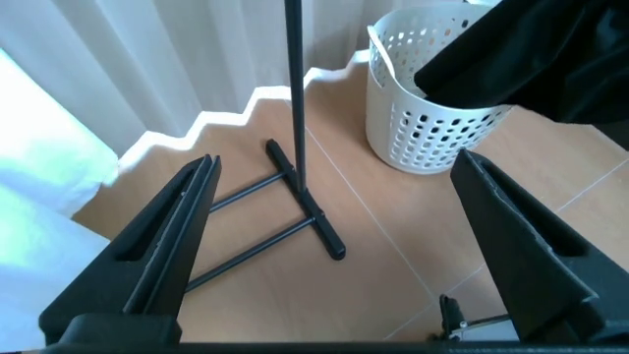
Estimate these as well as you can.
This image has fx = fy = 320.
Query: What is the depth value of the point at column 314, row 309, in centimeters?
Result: Looks like 75.8 centimeters.
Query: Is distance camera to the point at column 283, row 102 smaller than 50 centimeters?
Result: No.
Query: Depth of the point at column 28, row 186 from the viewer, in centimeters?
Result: Maybe 44.8 centimeters.
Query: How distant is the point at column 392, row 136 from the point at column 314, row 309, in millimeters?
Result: I get 460 millimeters.
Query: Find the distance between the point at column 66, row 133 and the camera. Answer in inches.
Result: I'd estimate 17.7 inches.
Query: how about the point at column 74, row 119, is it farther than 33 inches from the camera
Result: No.
